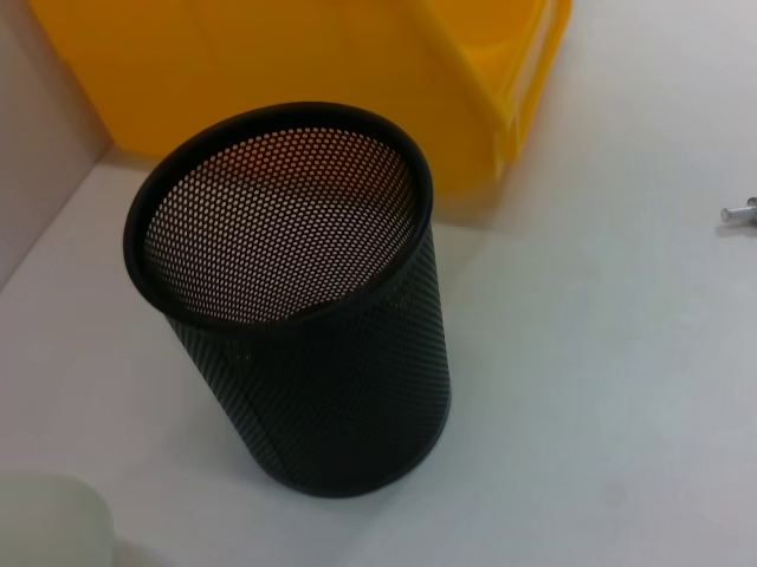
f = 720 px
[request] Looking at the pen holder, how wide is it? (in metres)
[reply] approximately 0.078 m
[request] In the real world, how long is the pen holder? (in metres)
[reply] approximately 0.128 m
